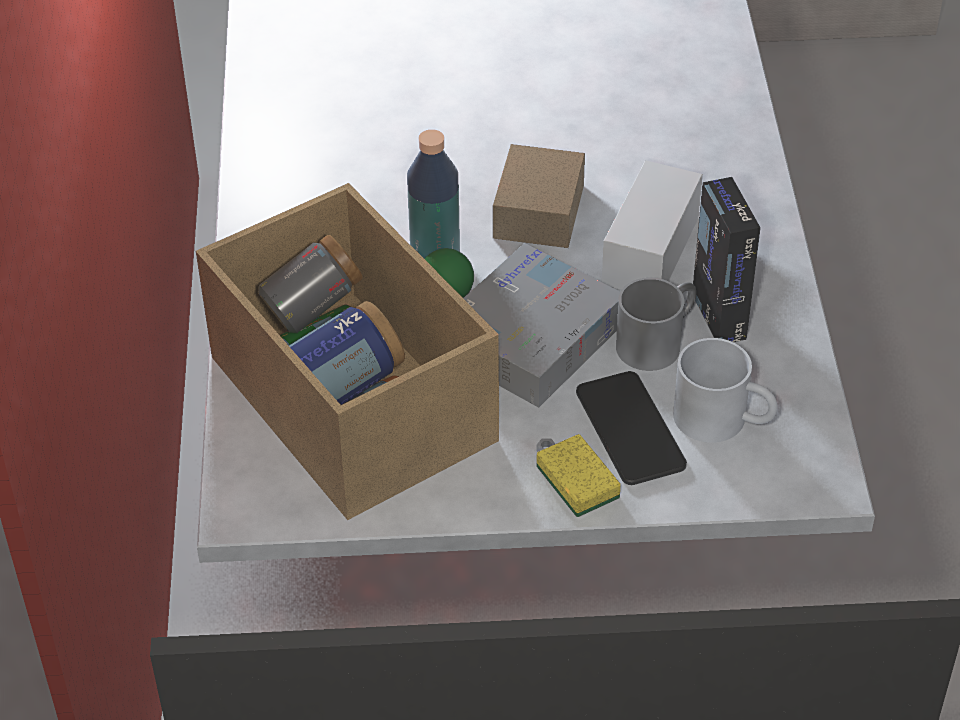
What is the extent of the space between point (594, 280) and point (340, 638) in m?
0.673

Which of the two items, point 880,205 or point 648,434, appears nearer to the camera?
point 648,434

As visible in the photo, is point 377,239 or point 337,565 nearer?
point 377,239

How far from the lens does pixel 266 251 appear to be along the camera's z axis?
7.371ft

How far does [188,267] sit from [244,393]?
1457 millimetres

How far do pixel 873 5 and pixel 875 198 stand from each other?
0.526 meters

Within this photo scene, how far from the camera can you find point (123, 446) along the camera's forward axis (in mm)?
2786

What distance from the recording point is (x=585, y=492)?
2.135 metres

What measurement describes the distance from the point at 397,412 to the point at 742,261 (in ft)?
1.457

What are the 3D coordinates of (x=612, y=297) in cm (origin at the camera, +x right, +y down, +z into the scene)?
(15.4, -7.3, 230.6)

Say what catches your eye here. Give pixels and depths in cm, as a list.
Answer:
- box [538,196]: 242.4 cm
- sponge [578,475]: 215.2 cm

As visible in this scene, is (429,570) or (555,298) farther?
(429,570)

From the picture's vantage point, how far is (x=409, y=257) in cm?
219.0

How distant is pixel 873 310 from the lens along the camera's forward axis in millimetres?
3660

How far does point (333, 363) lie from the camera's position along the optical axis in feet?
6.925

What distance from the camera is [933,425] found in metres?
3.460

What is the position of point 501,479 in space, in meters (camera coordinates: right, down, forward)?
(0.024, 0.132, 2.181)

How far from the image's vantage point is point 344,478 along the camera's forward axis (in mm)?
2093
